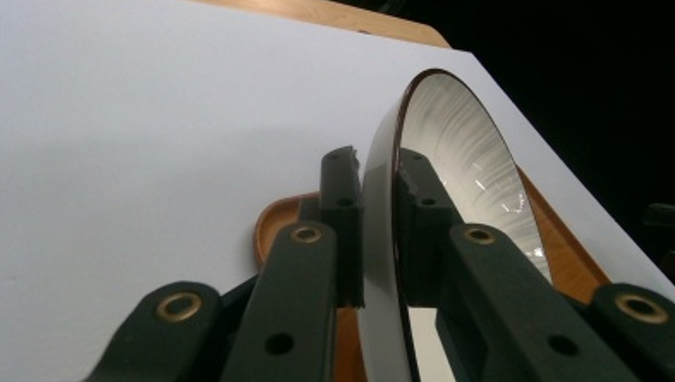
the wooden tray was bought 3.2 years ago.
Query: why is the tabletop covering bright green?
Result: it's not green, it's white.
Query: Estimate the real-world distance between point (521, 269) and the plate at (468, 155). Measure in cm.
Result: Approximately 14.6 cm
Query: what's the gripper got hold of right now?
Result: it's gripping a shiny whitish dish by its side.
Query: Tell me: point (521, 269) or point (43, 62), which is nearer the camera?
Result: Point (521, 269)
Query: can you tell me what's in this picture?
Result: a dark robot gripper is holding a white dish with a dark rim on its side, with a brown wooden tray beneath it on a white surface.
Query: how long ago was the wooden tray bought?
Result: 3.2 years ago
Query: Nearer to camera: point (644, 74), or point (346, 271)?
Result: Point (346, 271)
